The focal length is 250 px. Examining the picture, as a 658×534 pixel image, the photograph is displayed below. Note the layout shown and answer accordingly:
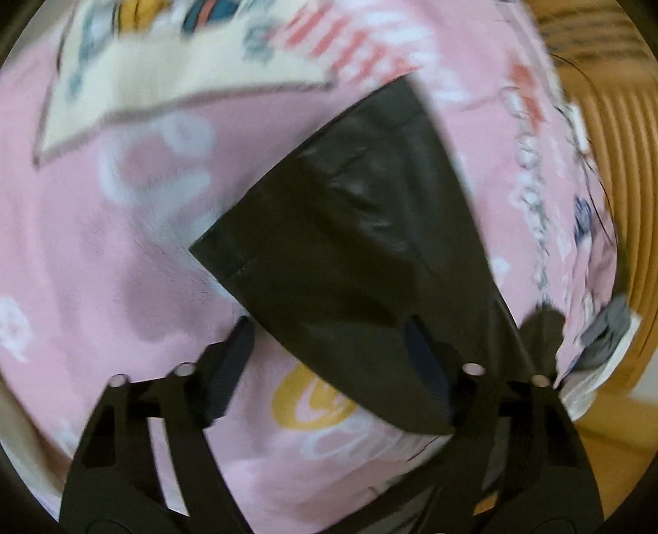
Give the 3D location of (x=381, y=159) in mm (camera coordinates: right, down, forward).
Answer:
(28, -53, 127)

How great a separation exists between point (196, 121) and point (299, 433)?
18.4 centimetres

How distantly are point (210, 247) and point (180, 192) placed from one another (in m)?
0.027

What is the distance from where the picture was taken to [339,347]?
0.441 feet

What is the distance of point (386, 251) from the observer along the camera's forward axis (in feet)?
0.445

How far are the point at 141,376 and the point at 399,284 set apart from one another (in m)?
0.151

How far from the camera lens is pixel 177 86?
0.079m

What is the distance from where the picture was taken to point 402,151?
0.435 feet

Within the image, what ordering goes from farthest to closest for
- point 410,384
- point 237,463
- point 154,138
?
1. point 410,384
2. point 237,463
3. point 154,138

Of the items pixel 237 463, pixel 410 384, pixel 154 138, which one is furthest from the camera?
pixel 410 384

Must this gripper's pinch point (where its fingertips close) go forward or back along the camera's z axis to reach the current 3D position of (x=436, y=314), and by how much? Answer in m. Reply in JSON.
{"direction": "forward", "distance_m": 0.031}

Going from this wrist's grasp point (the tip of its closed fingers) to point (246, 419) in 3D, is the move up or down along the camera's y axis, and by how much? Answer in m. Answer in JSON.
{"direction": "down", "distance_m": 0.057}

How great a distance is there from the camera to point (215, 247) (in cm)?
10.2

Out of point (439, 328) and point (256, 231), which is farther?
point (439, 328)

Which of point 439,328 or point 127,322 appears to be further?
point 439,328

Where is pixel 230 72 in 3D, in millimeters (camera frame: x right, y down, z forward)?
(-46, -87, 87)

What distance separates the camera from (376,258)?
13.4cm

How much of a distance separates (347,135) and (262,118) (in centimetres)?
4.3

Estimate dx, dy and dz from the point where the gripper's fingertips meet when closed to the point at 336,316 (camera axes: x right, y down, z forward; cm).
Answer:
(0.4, -0.5, 0.0)

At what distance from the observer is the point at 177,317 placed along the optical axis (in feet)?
0.319

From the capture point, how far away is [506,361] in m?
0.213

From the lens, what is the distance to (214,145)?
94 millimetres

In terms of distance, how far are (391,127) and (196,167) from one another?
104 mm

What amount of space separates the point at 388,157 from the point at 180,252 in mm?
115

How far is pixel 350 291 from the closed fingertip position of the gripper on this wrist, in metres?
0.021

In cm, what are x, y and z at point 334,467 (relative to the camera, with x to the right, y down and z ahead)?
(0.5, 17.4, 15.7)
